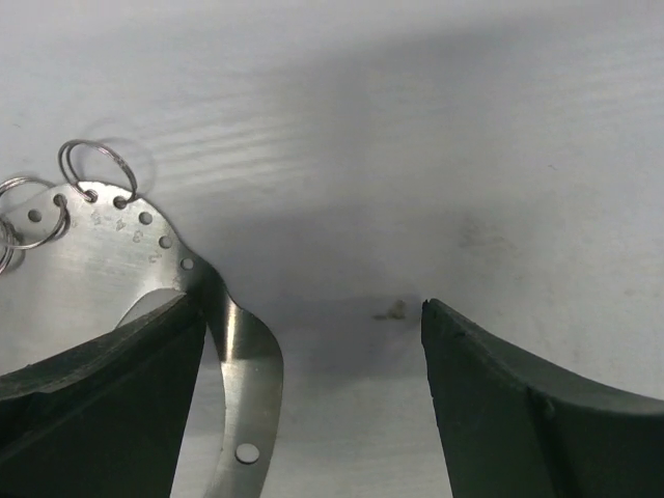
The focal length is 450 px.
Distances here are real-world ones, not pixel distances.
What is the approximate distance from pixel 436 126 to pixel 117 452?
0.118 m

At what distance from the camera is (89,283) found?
14.5 centimetres

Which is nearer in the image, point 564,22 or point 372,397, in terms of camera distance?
point 564,22

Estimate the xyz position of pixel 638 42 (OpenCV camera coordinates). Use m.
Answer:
(0.090, -0.061, 0.132)

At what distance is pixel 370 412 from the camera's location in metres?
0.159

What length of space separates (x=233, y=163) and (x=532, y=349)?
118 mm

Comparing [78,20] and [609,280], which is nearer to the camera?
[78,20]

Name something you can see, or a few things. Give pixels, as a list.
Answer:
- keyring (64, 215)

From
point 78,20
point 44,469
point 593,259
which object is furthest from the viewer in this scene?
point 593,259

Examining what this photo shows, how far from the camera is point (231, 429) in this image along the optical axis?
0.524 ft

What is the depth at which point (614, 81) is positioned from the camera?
0.135 metres

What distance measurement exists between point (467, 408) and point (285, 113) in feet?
0.309

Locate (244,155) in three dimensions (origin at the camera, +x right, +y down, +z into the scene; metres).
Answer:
(-0.027, -0.029, 0.137)

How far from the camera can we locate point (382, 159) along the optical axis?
138 millimetres

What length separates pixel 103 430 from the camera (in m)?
0.082

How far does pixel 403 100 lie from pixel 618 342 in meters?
0.112

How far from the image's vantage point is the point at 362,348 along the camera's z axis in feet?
0.503

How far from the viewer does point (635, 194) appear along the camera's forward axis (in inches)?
5.63
